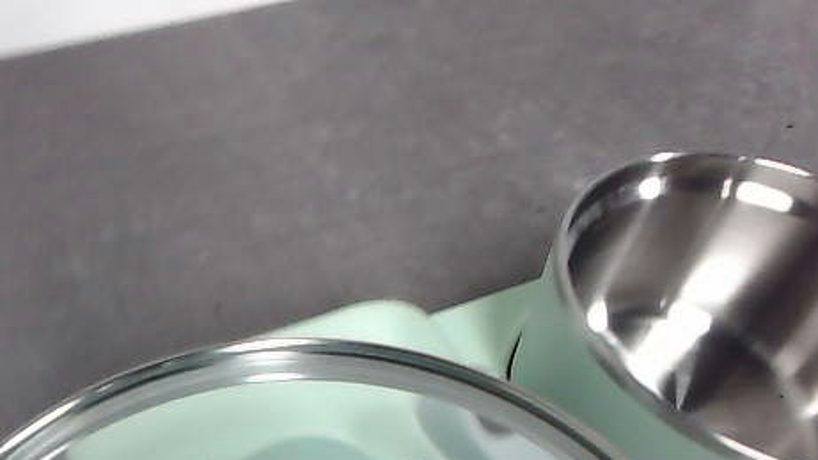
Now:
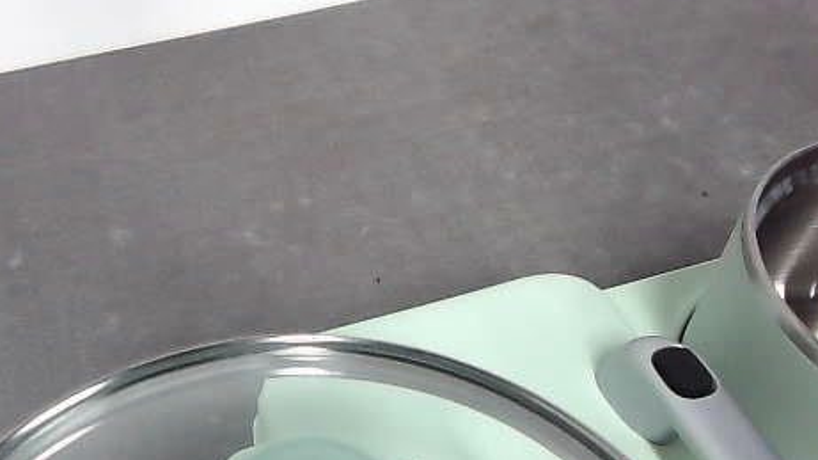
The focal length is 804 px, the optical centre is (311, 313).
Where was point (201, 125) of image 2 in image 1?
[26, 149]
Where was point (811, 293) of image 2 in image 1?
[629, 309]
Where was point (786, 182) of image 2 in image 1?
[595, 206]
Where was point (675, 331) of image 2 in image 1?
[506, 352]
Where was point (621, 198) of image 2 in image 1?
[461, 215]
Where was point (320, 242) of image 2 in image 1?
[155, 272]
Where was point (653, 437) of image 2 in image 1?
out of view
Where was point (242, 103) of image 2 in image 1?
[71, 125]
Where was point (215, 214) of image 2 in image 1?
[40, 245]
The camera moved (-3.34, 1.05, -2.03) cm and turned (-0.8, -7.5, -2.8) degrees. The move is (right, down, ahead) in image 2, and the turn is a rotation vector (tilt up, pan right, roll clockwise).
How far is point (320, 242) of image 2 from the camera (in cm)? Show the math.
In image 1: (155, 272)
Lens distortion: small
Corrected for the turn = (155, 272) rotated by (0.8, 7.5, 2.8) degrees = (264, 257)
Disparity in x = 264 - 320 = -56 px
Pixels from centre = 264 - 311 = -47 px
Depth = (focal length * move right - pixels from centre * move ahead) / disparity = (804 * (-3.34) - (-47) * (-2.03)) / (-56) = (-2685.36 - 95.41) / (-56) = -2780.77 / (-56) = 49.7 cm
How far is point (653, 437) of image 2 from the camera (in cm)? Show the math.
In image 1: out of view, so can't triangulate
Depth by eye ≈ 30.5 cm
